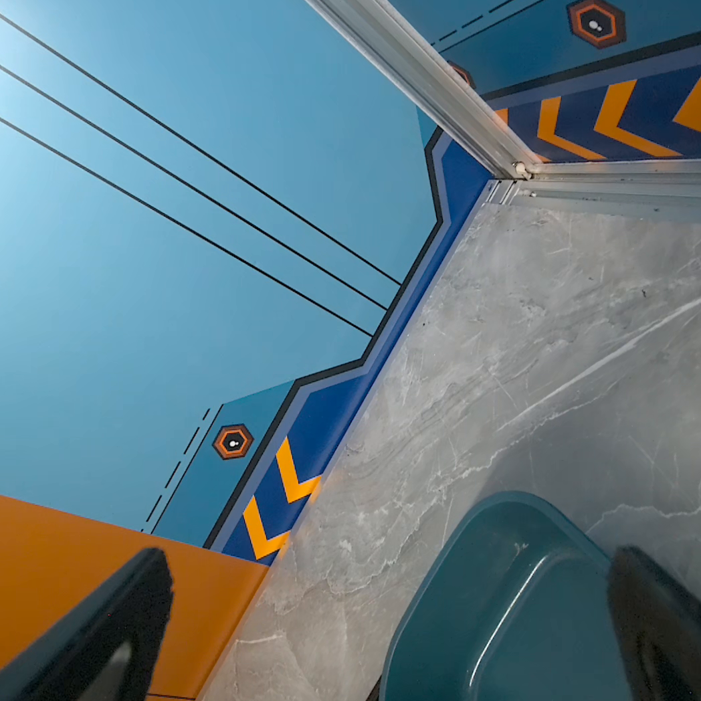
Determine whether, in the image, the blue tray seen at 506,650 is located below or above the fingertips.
Below
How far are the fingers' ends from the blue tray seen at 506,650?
Around 248 mm
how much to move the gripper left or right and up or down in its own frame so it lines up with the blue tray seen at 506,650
Right 76 mm and down 214 mm
